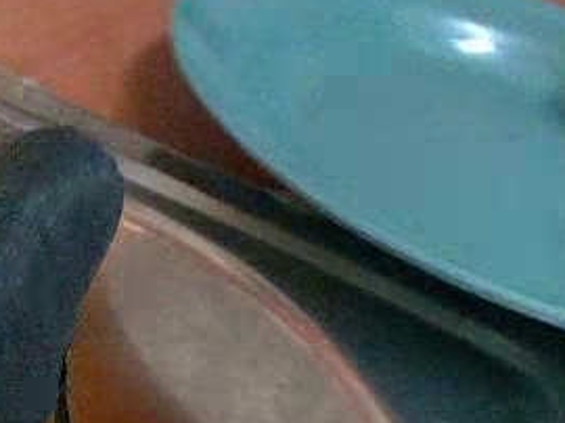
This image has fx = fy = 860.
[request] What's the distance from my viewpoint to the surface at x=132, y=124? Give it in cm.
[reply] 26.5
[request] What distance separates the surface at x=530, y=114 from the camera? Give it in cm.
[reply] 31.5
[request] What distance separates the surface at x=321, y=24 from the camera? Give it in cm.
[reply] 31.4
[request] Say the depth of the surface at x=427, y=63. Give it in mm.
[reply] 327
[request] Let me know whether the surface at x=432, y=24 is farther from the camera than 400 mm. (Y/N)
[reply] N
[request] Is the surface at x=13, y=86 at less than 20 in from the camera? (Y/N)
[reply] Y
